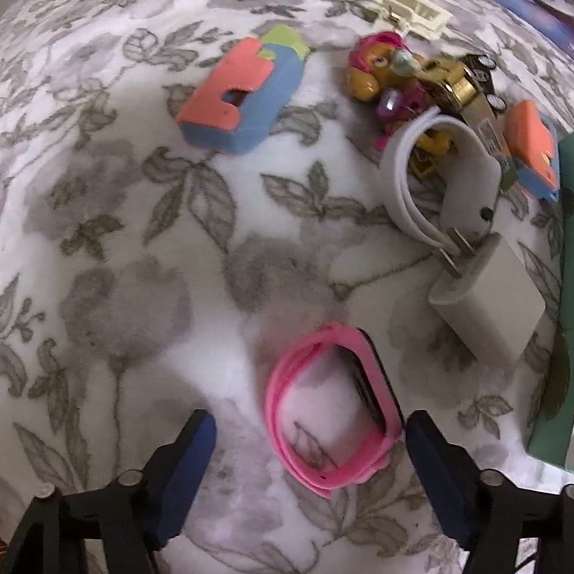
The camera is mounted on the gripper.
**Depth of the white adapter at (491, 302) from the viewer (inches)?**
4.2in

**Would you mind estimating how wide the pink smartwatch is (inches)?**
1.9in

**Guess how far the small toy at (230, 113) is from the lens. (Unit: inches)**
4.2in

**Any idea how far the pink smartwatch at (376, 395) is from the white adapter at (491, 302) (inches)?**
2.2in

